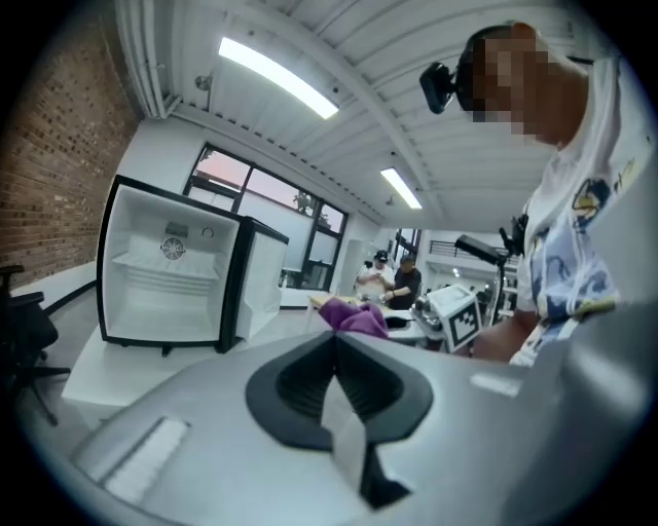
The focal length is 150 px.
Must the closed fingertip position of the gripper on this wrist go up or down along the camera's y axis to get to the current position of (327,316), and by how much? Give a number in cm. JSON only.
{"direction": "down", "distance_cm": 3.5}

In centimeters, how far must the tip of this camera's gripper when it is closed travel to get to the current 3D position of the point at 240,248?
41.7

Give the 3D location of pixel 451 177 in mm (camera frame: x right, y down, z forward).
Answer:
(1767, -1154, 1753)

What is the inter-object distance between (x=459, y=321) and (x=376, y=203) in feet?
12.202

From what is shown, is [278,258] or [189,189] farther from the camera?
[189,189]

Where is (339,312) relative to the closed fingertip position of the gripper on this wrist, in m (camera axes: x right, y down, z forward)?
(0.007, 0.027, 0.105)

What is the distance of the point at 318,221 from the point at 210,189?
84.83 inches

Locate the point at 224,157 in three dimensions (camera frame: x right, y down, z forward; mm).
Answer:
(-1727, -1648, 2028)

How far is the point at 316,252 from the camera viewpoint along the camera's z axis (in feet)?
11.211

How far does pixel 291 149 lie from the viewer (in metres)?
2.207

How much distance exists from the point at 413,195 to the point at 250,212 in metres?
2.630

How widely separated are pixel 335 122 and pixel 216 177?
1.981 metres

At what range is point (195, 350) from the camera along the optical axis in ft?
1.187

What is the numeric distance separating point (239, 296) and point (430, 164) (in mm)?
2494

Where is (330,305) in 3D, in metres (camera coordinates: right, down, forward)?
(0.002, 0.071, 0.222)

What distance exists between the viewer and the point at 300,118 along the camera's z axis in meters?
1.531

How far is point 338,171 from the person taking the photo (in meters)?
2.582

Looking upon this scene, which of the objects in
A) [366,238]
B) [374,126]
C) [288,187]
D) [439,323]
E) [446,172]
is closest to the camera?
[439,323]

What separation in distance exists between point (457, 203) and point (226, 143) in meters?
4.030

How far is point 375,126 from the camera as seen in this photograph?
4.691ft

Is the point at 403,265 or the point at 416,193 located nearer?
the point at 403,265

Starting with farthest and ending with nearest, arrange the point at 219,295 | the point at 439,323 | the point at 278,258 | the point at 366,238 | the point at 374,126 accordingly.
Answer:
the point at 366,238 > the point at 374,126 > the point at 278,258 > the point at 219,295 > the point at 439,323

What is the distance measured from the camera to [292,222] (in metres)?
2.989

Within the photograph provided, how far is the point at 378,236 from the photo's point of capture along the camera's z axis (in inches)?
168.31

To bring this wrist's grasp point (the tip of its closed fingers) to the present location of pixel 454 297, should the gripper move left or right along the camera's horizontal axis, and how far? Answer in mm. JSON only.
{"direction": "right", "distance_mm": 183}

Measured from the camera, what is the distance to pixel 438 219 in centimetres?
307.1
